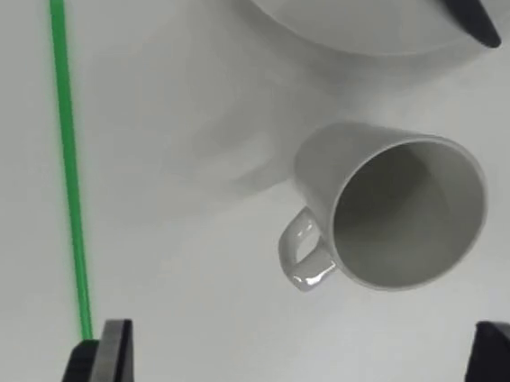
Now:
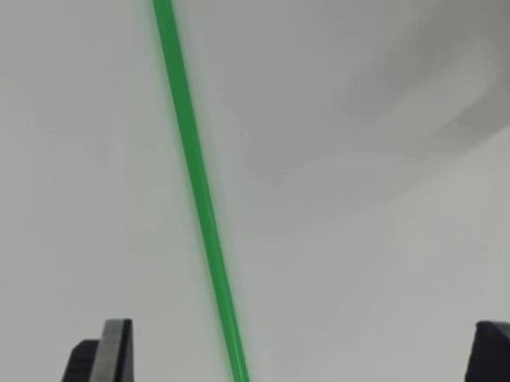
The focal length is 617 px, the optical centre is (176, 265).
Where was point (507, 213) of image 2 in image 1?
[269, 238]
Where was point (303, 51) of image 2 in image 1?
[153, 116]
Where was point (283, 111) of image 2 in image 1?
[135, 153]
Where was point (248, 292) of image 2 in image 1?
[98, 267]
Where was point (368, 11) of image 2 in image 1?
[198, 99]
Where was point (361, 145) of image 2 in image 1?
[184, 182]
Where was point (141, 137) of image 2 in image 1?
[34, 154]
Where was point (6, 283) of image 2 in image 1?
out of view
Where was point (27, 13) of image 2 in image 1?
out of view
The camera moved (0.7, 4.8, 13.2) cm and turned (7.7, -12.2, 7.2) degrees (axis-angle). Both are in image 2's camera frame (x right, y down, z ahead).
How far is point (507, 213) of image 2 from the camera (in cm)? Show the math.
In image 1: (269, 238)
Lens distortion: small
Corrected for the turn = (269, 238) rotated by (-7.7, 12.2, -7.2) degrees = (411, 301)
Parallax in x = 411 - 507 = -96 px
Pixels from centre = 411 - 176 = 235 px
Depth = (focal length · move right - pixels from centre · move ahead) / parallax = (617 · 0.7 - 235 · 13.2) / (-96) = (431.9 - 3102) / (-96) = -2670.1 / (-96) = 27.8 cm
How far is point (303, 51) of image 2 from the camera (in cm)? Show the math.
In image 1: (153, 116)
Lens distortion: small
Corrected for the turn = (153, 116) rotated by (-7.7, 12.2, -7.2) degrees = (271, 196)
Parallax in y = 196 - 51 = 145 px
Pixels from centre = 196 - 265 = -69 px
Depth = (focal length · move down - pixels from centre · move ahead) / parallax = (617 · 4.8 - (-69) · 13.2) / 145 = (2961.6 - (-910.8)) / 145 = 3872.4 / 145 = 26.7 cm
